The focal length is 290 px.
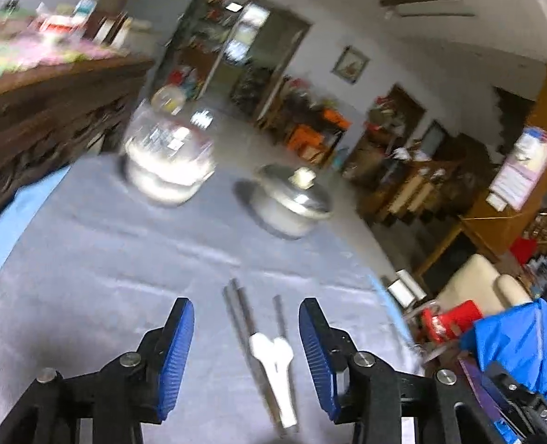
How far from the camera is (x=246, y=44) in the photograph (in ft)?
13.800

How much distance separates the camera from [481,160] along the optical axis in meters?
4.440

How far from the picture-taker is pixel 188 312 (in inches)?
4.37

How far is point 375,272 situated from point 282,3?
4.172 meters

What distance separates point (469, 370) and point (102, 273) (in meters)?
1.483

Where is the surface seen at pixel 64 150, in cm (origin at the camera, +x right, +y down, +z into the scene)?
(-41.9, -15.1, 45.9)

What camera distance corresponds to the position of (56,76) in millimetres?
296

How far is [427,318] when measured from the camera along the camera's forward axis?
5.365 ft

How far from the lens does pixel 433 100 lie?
15.517ft

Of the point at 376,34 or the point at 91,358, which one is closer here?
the point at 91,358

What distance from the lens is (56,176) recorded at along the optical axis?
413 millimetres

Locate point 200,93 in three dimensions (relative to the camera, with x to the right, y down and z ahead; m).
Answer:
(-1.109, -2.053, 4.131)

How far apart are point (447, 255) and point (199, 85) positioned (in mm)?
4123

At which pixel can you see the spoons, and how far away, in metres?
(273, 355), 0.376 metres

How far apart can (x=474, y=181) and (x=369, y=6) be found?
9.733 feet

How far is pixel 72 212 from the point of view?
0.373 metres

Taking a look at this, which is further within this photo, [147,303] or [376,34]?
[376,34]

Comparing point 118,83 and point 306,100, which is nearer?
point 118,83
